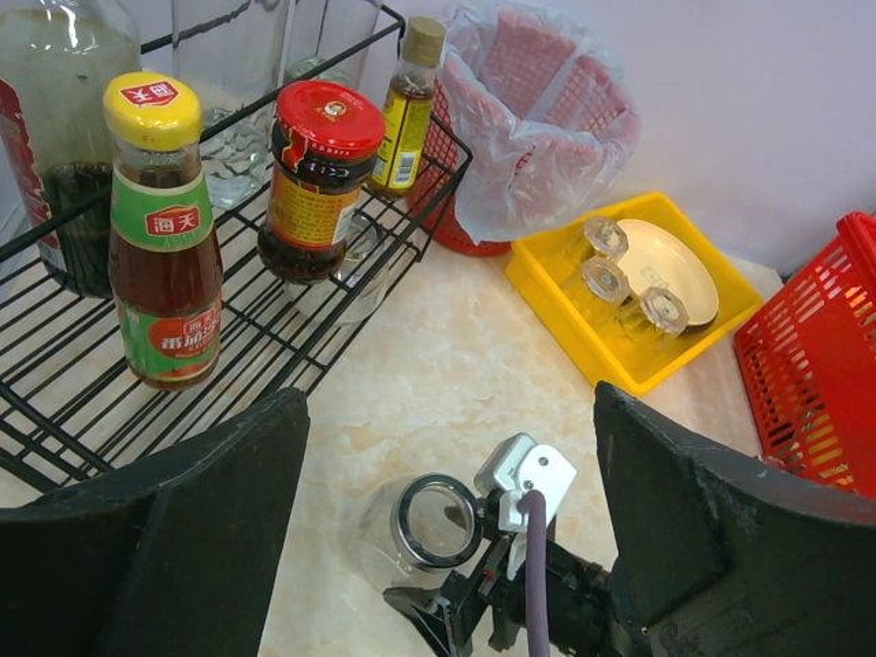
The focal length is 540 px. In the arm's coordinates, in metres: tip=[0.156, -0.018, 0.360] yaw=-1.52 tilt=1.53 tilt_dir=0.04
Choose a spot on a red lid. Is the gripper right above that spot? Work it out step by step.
Red lid: at (338, 123)
Going straight down, the gripper lands at: (281, 613)
Error right in the picture ≈ -0.045 m, ignoring height (the point only appears right of the landing spot because of the viewpoint)
Error up in the picture ≈ 0.215 m
Picture right, in the arm's axes = (cos(yaw), sin(yaw)) = (cos(-1.52), sin(-1.52)) = (0.051, -0.999)
Picture up, in the arm's axes = (-sin(yaw), cos(yaw)) = (0.999, 0.051)
Move = error right × picture right + error up × picture up = -0.045 × (0.051, -0.999) + 0.215 × (0.999, 0.051) = (0.212, 0.056) m
Target = tip + move = (0.156, -0.018) + (0.212, 0.056) = (0.368, 0.038) m
Length of the move = √(0.212² + 0.056²) = 0.219 m
Lined up (within 0.02 m)? 0.219 ≥ 0.02, so no
